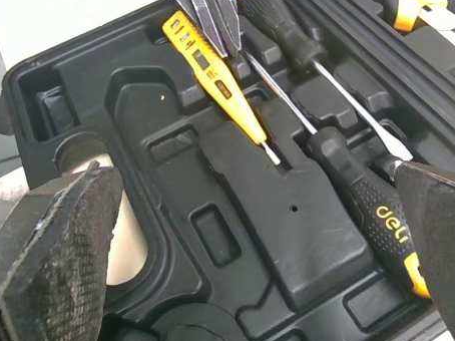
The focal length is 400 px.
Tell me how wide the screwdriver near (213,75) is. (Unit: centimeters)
1.5 cm
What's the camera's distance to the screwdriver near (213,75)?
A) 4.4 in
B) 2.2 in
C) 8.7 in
C)
